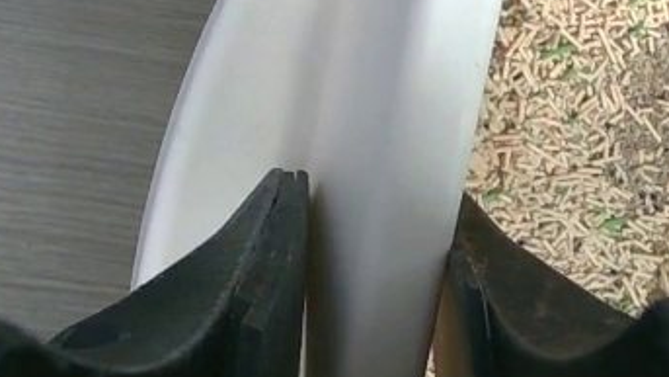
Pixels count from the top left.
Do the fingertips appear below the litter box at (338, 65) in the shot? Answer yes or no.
Yes
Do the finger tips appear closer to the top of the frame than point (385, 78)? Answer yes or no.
No
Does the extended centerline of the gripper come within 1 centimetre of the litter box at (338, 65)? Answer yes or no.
No
